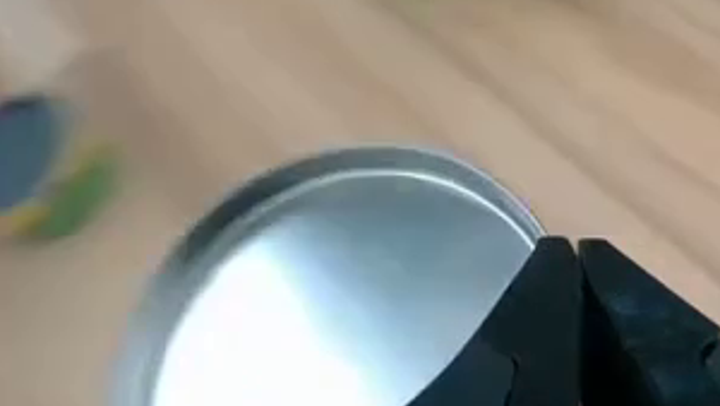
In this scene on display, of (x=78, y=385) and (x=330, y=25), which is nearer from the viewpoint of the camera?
(x=78, y=385)

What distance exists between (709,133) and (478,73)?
0.114m

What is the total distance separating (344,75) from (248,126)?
5.3 centimetres

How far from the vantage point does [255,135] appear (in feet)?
1.301

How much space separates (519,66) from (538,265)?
293mm

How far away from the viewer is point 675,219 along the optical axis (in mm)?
313

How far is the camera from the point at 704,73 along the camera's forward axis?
0.339 m

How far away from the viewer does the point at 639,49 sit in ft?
1.164

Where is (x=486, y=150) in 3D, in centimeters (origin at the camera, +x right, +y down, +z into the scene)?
(5.8, -2.4, 35.4)

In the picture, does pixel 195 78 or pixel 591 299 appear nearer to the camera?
pixel 591 299

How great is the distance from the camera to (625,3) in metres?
0.369

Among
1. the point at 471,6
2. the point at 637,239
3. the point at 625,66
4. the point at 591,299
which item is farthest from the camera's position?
the point at 471,6

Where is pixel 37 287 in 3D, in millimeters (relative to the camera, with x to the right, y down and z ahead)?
(-144, 37, 392)

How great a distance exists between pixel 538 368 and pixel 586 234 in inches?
10.53

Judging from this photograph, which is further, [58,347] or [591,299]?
[58,347]

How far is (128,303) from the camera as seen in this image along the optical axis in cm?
37.3

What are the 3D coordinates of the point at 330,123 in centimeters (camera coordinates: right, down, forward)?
(-1.3, -3.9, 38.7)

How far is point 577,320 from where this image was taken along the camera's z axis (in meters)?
0.077

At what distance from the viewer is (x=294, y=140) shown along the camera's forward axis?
38.8cm

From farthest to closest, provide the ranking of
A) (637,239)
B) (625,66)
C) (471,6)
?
1. (471,6)
2. (625,66)
3. (637,239)

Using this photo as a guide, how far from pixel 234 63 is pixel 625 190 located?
0.215 m

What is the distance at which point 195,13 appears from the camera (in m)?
0.447

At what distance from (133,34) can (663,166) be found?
0.295 m
